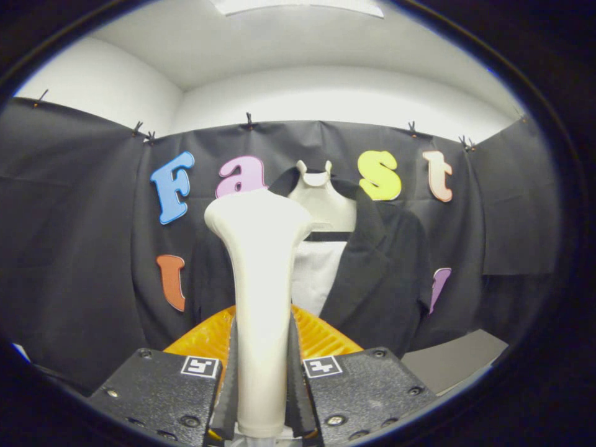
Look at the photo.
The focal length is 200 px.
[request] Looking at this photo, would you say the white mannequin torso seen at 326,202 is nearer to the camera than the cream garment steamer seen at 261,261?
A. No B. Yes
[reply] A.
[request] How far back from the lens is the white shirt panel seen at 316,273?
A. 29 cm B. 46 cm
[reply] A.
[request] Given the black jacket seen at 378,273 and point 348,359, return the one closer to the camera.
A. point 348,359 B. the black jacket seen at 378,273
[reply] A.
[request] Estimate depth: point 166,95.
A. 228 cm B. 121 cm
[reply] B.
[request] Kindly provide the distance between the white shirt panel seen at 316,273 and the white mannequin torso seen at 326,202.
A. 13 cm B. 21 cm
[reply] A.
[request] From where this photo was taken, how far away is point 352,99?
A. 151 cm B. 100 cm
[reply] B.
